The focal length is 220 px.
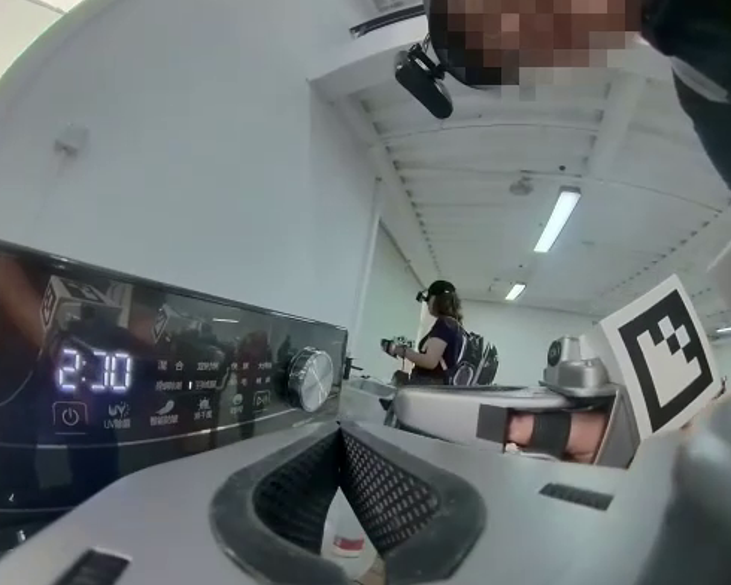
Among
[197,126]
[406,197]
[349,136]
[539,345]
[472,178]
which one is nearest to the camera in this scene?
[197,126]

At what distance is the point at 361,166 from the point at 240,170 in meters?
1.276

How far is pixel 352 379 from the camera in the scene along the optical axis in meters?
1.730

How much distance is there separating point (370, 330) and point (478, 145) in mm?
2222

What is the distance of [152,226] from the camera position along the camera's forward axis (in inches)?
22.86

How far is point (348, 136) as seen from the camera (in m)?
1.663

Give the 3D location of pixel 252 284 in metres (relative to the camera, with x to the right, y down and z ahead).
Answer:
(-0.545, -0.046, 1.010)

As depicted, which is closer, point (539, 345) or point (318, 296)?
point (318, 296)

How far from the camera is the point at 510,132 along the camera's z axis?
1538 millimetres

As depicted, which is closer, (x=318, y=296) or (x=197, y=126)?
(x=197, y=126)

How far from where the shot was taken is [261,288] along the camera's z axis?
1.060 meters

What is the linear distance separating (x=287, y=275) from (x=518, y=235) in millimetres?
3177

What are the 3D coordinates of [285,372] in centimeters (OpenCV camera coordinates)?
(-7.8, 7.9, 20.3)

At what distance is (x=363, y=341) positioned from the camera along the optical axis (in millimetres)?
2514

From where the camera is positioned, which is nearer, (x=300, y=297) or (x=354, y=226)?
(x=300, y=297)

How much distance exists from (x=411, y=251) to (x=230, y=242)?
10.165 feet

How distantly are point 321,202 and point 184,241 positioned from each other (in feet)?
3.058

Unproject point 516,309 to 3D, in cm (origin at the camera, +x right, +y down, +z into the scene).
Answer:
(354.4, 35.1, 482.0)

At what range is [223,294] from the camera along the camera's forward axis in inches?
34.07

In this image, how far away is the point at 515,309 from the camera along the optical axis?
4834 mm

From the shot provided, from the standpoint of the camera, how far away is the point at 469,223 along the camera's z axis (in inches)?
117.28

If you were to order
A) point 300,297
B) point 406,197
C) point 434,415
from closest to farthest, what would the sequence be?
point 434,415
point 300,297
point 406,197

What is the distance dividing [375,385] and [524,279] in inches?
160.45
